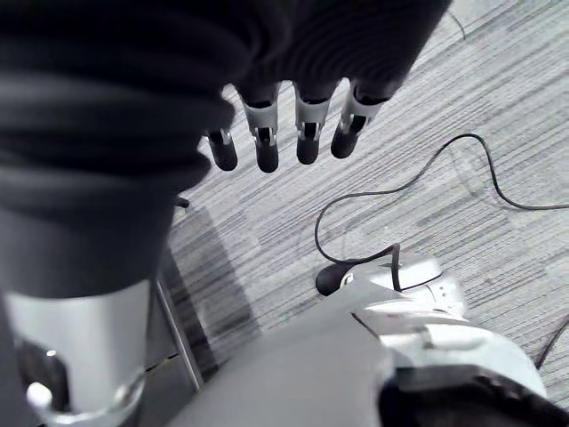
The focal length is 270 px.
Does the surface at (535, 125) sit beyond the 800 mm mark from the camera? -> no
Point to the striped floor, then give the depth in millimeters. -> (497, 115), 549 mm
